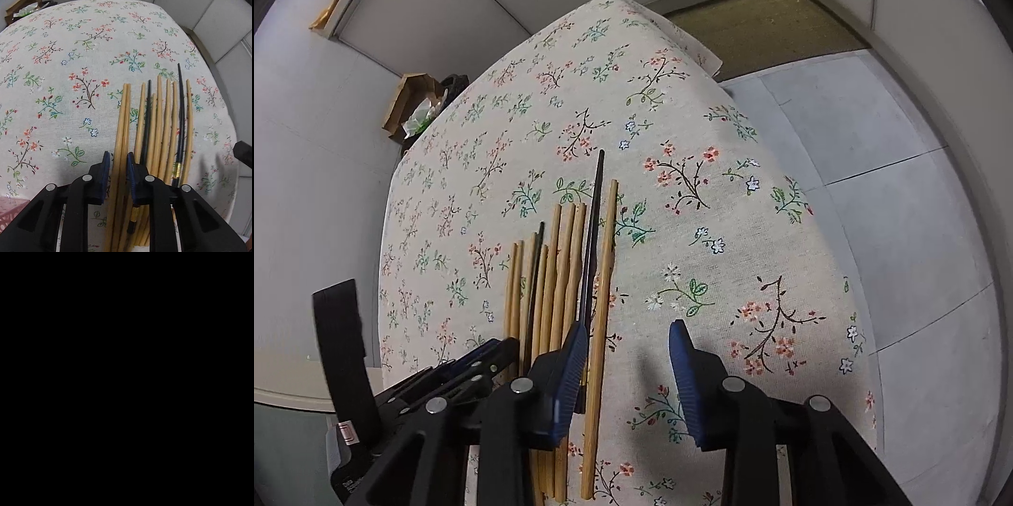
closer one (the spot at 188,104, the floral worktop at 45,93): The floral worktop at 45,93.
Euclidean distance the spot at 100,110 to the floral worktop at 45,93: 78 mm.
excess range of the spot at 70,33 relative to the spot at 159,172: 21 mm.
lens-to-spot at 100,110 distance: 134 mm.
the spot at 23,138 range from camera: 108 mm.
